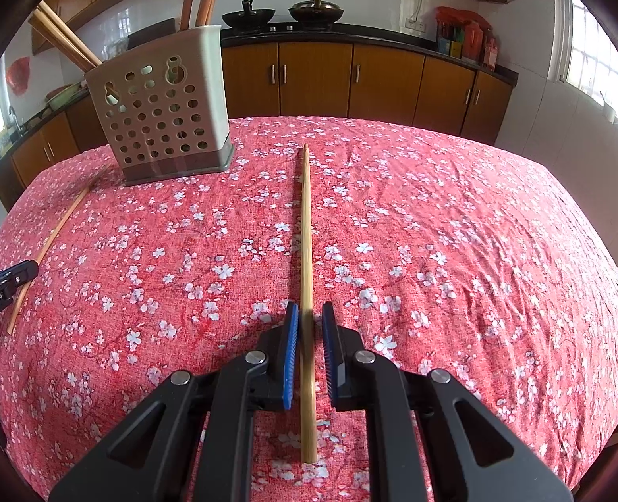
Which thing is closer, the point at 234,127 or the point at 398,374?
the point at 398,374

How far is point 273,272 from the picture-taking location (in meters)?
0.148

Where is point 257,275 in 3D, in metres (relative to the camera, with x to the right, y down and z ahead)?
(-0.031, 0.015, 0.147)

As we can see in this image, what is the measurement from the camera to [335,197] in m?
0.197

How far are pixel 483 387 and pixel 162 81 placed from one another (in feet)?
1.029

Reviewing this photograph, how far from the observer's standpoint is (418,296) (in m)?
0.138

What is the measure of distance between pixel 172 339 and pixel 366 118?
4.773 ft

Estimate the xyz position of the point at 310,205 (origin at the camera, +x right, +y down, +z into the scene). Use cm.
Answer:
(0.1, -3.5, 18.5)

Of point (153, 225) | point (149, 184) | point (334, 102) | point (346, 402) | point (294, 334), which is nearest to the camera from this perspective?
point (346, 402)

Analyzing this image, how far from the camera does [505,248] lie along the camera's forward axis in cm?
16.6

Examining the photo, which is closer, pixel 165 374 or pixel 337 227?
pixel 165 374

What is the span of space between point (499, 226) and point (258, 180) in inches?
9.26

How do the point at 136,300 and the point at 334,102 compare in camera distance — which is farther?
the point at 334,102

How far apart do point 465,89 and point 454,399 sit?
168.9 cm

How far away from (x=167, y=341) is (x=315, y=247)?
0.111m

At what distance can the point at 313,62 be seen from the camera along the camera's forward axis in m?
0.979

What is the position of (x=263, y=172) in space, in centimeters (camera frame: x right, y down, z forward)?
(-4.3, -7.5, 22.1)

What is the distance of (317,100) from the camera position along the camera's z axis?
3.798 ft

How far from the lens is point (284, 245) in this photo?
0.163 meters

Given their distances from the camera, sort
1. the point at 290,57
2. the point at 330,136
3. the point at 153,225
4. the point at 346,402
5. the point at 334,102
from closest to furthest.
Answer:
the point at 346,402 < the point at 153,225 < the point at 330,136 < the point at 290,57 < the point at 334,102

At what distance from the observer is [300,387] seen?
105mm

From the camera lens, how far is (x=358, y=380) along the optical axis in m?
0.072

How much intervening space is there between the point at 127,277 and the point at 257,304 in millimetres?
102
